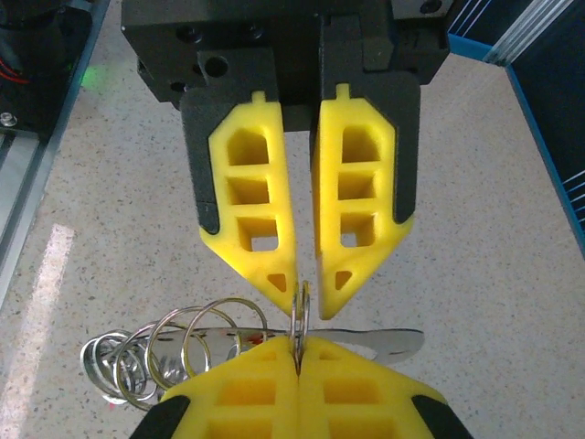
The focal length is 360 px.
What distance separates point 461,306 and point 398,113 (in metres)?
0.393

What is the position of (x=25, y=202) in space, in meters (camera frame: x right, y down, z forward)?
(-0.252, -0.019, 0.332)

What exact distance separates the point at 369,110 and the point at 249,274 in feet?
0.178

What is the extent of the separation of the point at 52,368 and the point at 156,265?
4.47 inches

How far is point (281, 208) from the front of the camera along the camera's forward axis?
0.096 metres

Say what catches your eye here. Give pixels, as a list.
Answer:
- flat metal plate (384,341)

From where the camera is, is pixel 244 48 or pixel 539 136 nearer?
pixel 244 48

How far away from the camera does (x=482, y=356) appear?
1.317ft

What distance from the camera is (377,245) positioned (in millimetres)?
99

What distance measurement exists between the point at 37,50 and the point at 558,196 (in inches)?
28.95

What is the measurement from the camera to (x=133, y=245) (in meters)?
0.344

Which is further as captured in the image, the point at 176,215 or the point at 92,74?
the point at 92,74

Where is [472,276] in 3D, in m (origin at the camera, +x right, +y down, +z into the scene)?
(0.225, 0.067, 0.448)

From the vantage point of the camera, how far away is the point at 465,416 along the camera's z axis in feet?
1.194

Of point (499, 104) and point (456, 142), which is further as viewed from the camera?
point (499, 104)

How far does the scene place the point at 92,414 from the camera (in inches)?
10.89

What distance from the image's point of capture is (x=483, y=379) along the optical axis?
389mm

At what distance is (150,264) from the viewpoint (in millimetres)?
340
